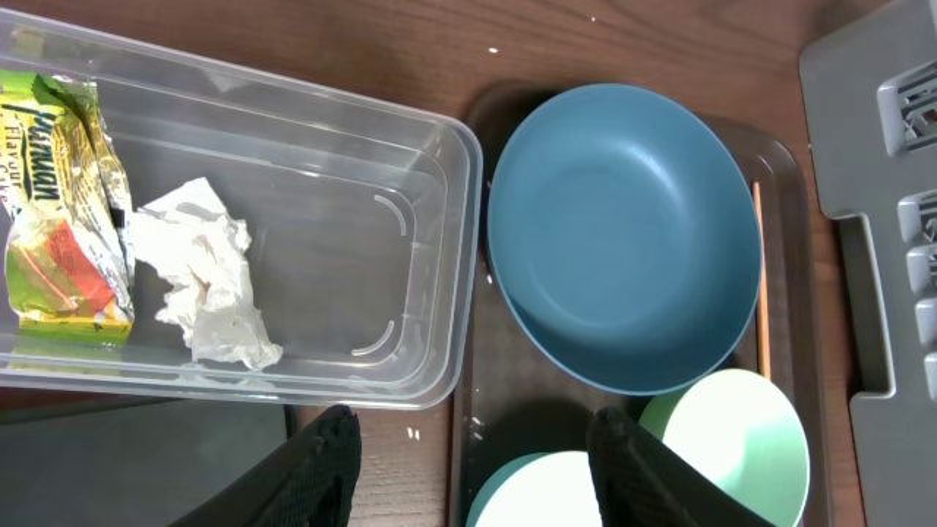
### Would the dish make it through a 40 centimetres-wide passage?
yes

